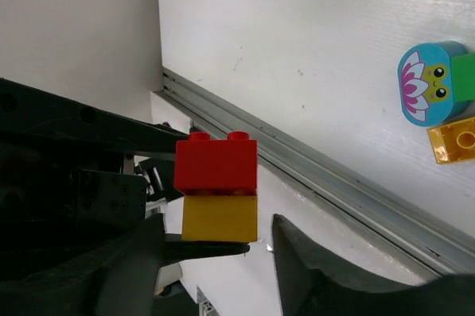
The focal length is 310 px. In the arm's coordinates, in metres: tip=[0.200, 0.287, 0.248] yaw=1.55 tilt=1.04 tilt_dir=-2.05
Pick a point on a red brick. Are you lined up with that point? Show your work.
Red brick: at (216, 163)
Where the gripper would land, going straight down: (438, 140)
Gap right in the picture ≈ 0.010 m, after correcting for the viewing angle (in raw pixels, the point is left of the landing spot)
Gap up in the picture ≈ 0.035 m, after correcting for the viewing angle (in raw pixels, the point is below the landing spot)
Picture right, in the arm's axes = (cos(yaw), sin(yaw)) = (cos(1.55), sin(1.55)) = (0.021, 1.000)
Picture up, in the arm's axes = (-sin(yaw), cos(yaw)) = (-1.000, 0.021)
Move = gap right · picture right + gap up · picture up = 0.010 · (0.021, 1.000) + 0.035 · (-1.000, 0.021) = (-0.035, 0.011) m
Target = tip + move = (0.200, 0.287) + (-0.035, 0.011) = (0.165, 0.298) m
Length of the move = √((-0.035)² + 0.011²) = 0.037 m
Lined up (within 0.02 m)? 0.037 ≥ 0.02, so no
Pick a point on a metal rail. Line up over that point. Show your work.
Metal rail: at (342, 192)
Where the gripper would land, going straight down: (438, 140)
Gap right in the picture ≈ -0.099 m
Gap up in the picture ≈ -0.104 m
Picture right, in the arm's axes = (cos(yaw), sin(yaw)) = (cos(1.55), sin(1.55)) = (0.021, 1.000)
Picture up, in the arm's axes = (-sin(yaw), cos(yaw)) = (-1.000, 0.021)
Move = gap right · picture right + gap up · picture up = -0.099 · (0.021, 1.000) + (-0.104) · (-1.000, 0.021) = (0.102, -0.101) m
Target = tip + move = (0.200, 0.287) + (0.102, -0.101) = (0.302, 0.186) m
Length of the move = √(0.102² + (-0.101)²) = 0.144 m
Lined up to begin with (within 0.02 m)? 0.144 ≥ 0.02, so no
